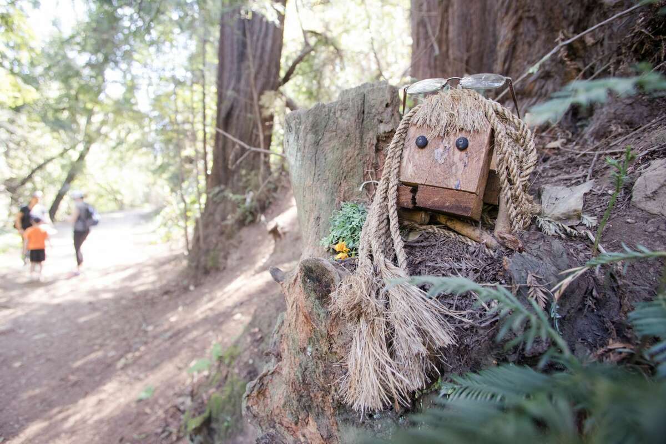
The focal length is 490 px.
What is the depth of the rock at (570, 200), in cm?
63.6
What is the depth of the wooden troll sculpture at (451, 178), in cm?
55.9
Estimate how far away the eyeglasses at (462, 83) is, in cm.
60.1
